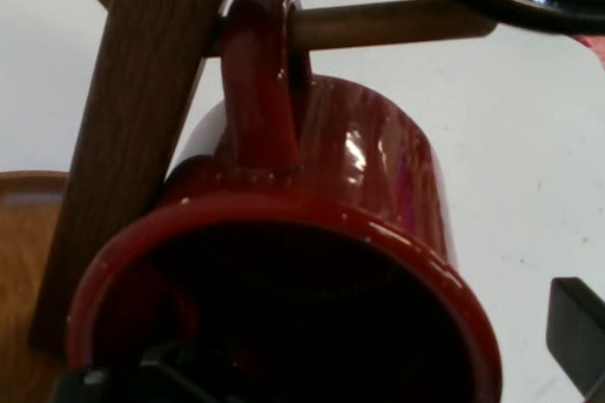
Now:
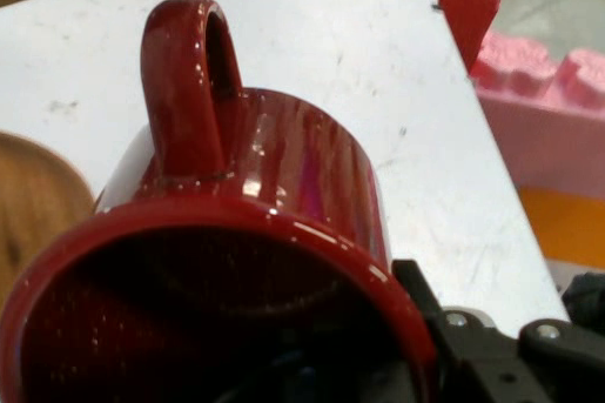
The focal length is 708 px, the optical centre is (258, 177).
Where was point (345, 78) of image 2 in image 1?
[548, 212]
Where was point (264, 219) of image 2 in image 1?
moved
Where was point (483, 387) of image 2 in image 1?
on the gripper
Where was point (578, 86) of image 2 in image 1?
out of view
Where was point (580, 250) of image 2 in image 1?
out of view
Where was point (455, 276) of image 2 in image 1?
out of view
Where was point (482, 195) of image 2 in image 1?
out of view
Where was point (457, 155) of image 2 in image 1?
out of view
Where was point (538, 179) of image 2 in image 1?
out of view
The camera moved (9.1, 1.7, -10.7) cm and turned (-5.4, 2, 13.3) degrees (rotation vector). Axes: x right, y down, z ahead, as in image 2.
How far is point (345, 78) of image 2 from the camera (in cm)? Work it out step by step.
Same point in image 1: (548, 212)
Lens distortion: small
With the camera's turn undone = (548, 212) rotated by (5.4, -2, -13.3) degrees = (513, 82)
Parallax in x = 513 − 345 = 168 px
Pixels from centre = 513 − 258 = 255 px
Depth = (focal length × move right − pixels from centre × move ahead) / parallax = (708 × 9.1 − 255 × (-10.7)) / 168 = (6442.8 − (-2728.5)) / 168 = 9171.3 / 168 = 54.6 cm
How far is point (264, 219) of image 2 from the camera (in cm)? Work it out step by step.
Same point in image 1: it moved, so can't triangulate
Estimated depth ≈ 11.8 cm
